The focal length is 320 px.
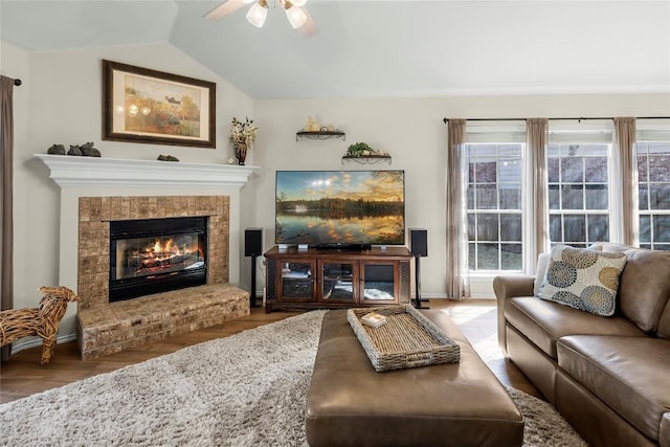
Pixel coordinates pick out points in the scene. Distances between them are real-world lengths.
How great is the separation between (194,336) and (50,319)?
1058mm

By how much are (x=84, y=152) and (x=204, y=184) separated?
1116 mm

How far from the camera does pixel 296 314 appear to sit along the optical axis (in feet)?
11.7

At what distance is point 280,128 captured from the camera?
422cm

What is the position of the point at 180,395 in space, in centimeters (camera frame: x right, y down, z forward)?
(-96, 107, 202)

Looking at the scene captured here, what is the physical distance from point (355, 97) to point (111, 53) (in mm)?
2631

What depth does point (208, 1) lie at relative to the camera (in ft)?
9.64

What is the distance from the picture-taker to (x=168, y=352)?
105 inches

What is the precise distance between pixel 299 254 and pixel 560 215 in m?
3.36

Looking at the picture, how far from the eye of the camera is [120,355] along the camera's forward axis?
2602 mm

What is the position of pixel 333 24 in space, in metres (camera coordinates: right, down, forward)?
(-0.02, -1.92, 3.12)

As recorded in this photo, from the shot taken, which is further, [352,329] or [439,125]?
[439,125]

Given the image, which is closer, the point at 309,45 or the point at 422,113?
the point at 309,45

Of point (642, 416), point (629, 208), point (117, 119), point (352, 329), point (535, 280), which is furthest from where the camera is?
point (629, 208)

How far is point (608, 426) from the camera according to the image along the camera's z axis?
143 centimetres

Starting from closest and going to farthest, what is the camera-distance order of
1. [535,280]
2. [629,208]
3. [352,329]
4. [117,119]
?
1. [352,329]
2. [535,280]
3. [117,119]
4. [629,208]

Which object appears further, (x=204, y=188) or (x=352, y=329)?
(x=204, y=188)

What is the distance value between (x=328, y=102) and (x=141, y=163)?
230 cm

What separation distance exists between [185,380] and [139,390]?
27 cm

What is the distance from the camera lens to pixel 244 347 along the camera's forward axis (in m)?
2.71

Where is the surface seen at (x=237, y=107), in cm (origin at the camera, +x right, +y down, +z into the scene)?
(-121, -144, 400)

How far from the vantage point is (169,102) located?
11.4 feet

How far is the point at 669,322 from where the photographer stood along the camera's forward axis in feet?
5.86
